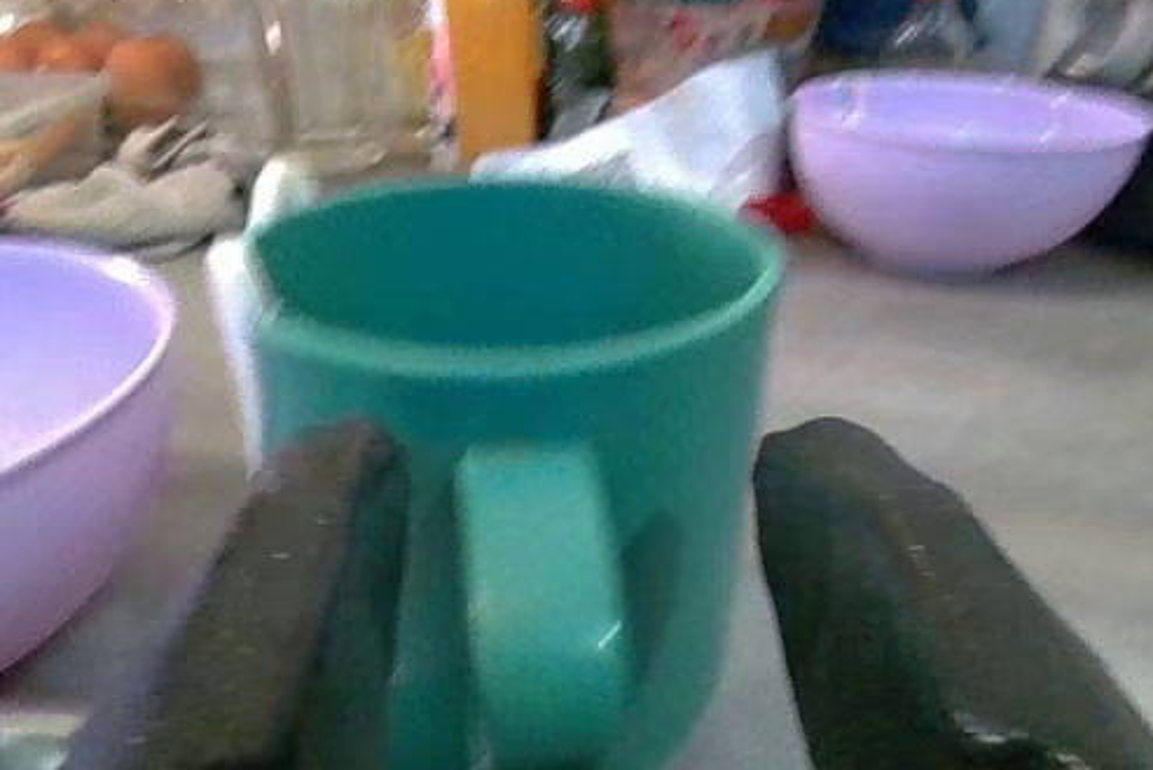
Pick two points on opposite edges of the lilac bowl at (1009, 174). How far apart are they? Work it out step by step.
Physical size ≈ 12.5 cm
Opposite edges: (798, 174), (1128, 174)
Size in pixels = 1128 − 798 = 330 px
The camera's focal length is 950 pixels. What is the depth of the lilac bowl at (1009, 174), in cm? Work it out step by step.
Depth = focal length × physical size / size in pixels = 950 × 12.5 / 330 = 36.0 cm
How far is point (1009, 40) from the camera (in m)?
0.443
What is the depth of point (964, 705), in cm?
5.7
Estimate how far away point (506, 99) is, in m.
0.453
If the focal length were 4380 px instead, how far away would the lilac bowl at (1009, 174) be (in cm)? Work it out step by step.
Depth = focal length × physical size / size in pixels = 4380 × 12.5 / 330 = 165.9 cm
